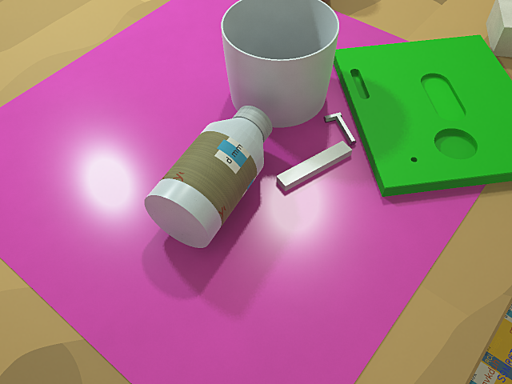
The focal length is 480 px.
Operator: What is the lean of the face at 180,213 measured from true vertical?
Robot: 0 degrees.
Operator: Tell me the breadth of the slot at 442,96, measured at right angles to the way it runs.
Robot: 25mm.
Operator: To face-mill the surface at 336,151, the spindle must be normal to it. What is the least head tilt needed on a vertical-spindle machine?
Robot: 0 degrees.
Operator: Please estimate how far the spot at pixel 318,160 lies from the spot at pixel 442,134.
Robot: 104mm.
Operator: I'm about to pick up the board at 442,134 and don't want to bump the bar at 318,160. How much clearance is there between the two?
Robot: 12mm.
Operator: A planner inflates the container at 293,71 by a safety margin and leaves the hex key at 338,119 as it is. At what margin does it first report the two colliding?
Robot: 7mm.
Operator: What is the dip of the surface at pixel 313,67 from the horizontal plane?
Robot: 88 degrees.
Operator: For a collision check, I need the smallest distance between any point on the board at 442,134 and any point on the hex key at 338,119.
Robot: 5mm.
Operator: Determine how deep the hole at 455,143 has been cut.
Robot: 5mm.
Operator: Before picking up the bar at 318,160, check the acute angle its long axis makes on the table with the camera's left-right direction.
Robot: 33 degrees.
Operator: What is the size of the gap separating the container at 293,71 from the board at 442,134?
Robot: 15mm.
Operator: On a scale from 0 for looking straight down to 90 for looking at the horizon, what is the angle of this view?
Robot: 37 degrees.
